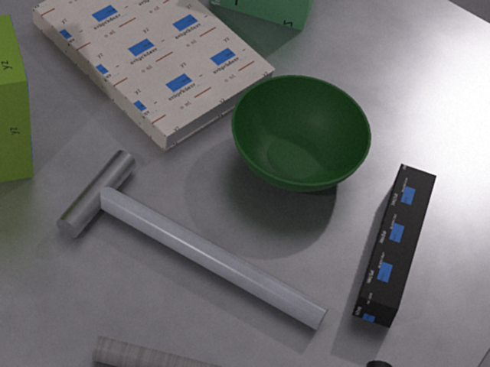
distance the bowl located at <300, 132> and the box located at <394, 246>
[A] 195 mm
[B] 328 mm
A

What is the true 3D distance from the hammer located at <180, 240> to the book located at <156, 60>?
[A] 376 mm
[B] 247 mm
B

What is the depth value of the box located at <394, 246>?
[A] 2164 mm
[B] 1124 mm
B

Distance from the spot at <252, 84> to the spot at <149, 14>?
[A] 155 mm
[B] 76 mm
A

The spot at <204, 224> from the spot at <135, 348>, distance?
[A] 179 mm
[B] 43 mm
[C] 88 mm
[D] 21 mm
A

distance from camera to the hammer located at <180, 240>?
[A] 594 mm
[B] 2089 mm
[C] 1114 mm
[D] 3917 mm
C

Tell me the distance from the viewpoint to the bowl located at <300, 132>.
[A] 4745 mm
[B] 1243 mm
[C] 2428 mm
B

